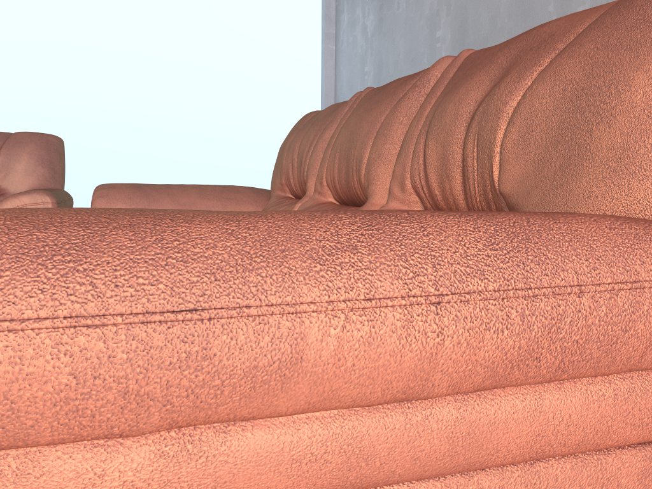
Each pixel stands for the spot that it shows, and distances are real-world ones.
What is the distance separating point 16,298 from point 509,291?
321mm

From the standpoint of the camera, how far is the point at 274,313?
1.16ft

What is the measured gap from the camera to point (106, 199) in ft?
6.99

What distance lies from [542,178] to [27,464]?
2.21 ft

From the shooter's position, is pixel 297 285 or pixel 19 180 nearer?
pixel 297 285

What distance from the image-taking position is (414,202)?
46.0 inches

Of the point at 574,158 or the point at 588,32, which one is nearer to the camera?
the point at 574,158

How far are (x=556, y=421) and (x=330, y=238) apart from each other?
251 mm

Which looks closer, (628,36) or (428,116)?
(628,36)

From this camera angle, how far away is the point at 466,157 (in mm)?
967

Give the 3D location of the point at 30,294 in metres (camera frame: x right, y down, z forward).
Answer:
(-0.17, 0.03, 0.32)

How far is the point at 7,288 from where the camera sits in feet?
1.03

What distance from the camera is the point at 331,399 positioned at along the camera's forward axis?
0.39 meters

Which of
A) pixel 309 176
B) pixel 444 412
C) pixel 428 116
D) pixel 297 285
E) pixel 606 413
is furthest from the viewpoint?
pixel 309 176

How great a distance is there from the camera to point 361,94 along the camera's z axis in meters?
1.73

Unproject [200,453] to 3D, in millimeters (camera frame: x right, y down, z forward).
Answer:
(-83, 139, 375)

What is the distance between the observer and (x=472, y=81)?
3.34 ft

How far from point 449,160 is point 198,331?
30.4 inches

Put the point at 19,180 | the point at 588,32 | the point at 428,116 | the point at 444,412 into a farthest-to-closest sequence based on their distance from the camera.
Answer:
the point at 19,180 → the point at 428,116 → the point at 588,32 → the point at 444,412

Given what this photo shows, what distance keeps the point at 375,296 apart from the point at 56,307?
194 millimetres

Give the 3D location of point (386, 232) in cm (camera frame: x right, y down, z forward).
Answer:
(4, -1, 41)

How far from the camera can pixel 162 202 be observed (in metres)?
2.19

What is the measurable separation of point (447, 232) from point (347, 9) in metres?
4.38
